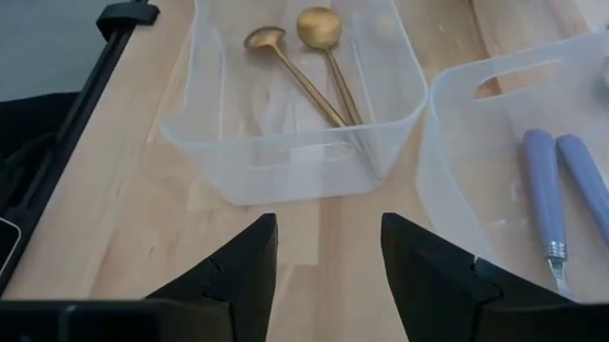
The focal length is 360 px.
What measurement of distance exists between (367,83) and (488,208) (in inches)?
5.44

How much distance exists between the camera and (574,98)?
281mm

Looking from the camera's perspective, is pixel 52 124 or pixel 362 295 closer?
pixel 362 295

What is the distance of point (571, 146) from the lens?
0.244 metres

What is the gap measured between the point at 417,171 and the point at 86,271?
0.233 metres

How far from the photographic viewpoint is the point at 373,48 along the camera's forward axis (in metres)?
0.325

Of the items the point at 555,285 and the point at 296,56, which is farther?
the point at 296,56

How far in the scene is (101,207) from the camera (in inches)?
9.98

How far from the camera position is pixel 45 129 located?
29.4 centimetres

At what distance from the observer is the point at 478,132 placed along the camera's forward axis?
26.8 centimetres

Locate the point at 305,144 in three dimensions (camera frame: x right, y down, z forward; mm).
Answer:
(0, -14, 187)

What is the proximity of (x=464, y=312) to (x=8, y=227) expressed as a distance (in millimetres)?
269

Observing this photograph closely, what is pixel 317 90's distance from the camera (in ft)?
0.975

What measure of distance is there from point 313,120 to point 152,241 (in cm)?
14.8

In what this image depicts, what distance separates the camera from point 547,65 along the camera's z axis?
0.990 ft

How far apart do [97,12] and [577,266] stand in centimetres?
187.3

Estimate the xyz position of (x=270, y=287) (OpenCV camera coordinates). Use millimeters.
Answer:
(-9, 30, 91)

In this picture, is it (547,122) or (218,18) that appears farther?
(218,18)

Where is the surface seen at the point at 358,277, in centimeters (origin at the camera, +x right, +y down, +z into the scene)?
(3.3, 6.5, 21.8)

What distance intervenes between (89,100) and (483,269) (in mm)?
339

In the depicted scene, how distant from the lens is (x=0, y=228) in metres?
0.218

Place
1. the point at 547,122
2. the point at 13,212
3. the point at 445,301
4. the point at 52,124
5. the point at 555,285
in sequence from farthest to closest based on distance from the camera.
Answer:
the point at 52,124 > the point at 547,122 > the point at 13,212 > the point at 555,285 > the point at 445,301

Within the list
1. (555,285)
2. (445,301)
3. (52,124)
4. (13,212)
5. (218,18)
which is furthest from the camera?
(218,18)
